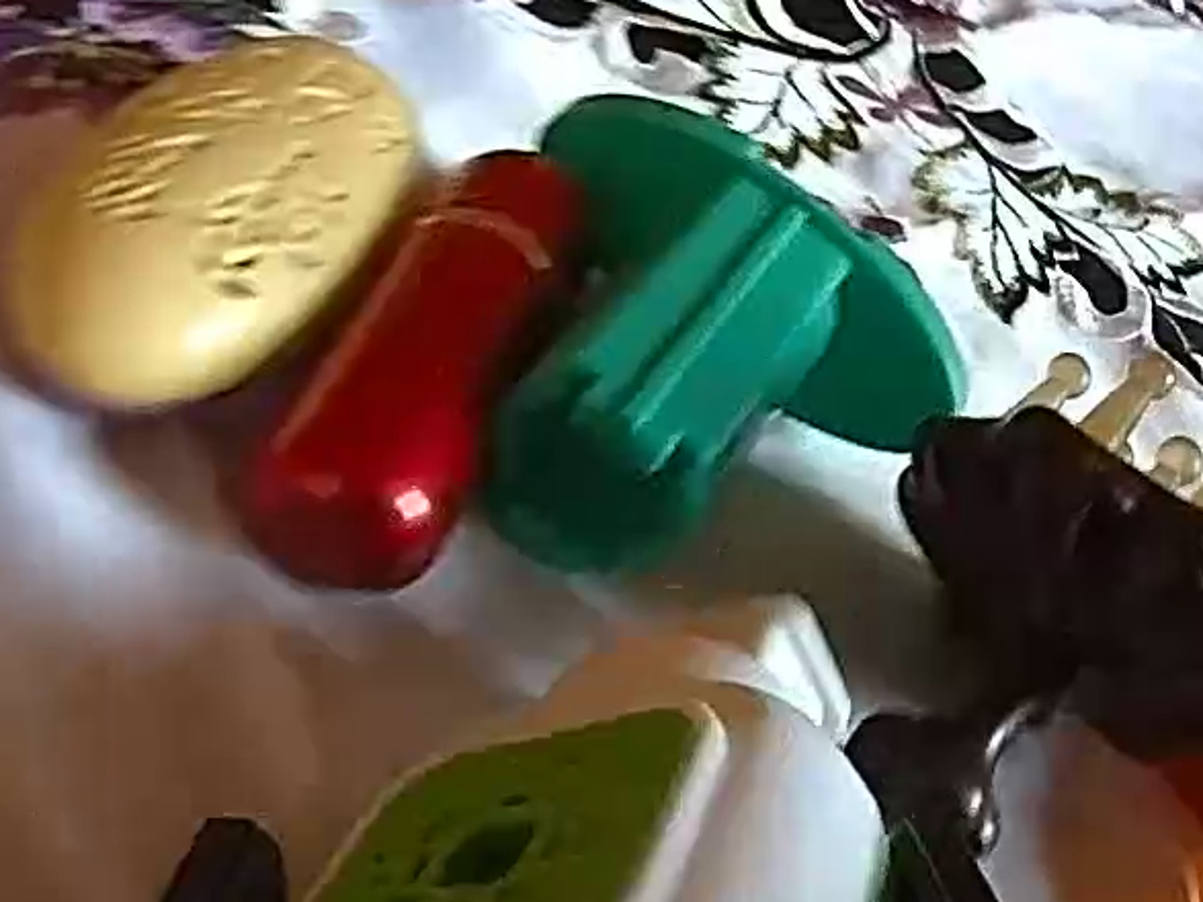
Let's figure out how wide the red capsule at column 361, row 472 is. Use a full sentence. The real width of the red capsule at column 361, row 472 is roughly 2.1 cm.
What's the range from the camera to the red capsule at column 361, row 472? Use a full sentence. From where the picture was taken, the red capsule at column 361, row 472 is about 14.2 cm away.
